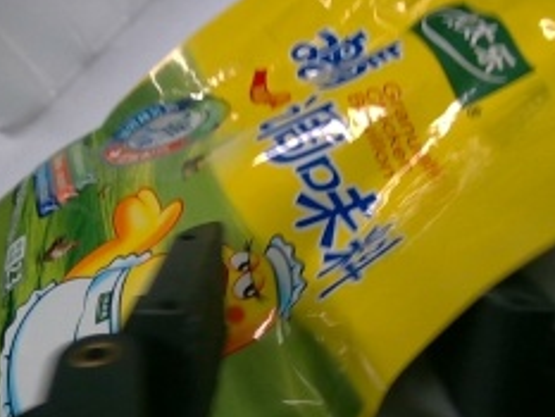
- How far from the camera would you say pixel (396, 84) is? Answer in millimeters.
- about 135 millimeters
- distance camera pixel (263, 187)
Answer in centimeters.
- about 12.6 centimeters
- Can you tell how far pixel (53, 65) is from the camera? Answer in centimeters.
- about 22.9 centimeters
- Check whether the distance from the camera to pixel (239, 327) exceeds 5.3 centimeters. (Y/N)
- Y
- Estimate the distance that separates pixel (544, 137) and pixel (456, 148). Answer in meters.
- about 0.021 meters
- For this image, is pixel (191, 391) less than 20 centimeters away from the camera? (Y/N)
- Y
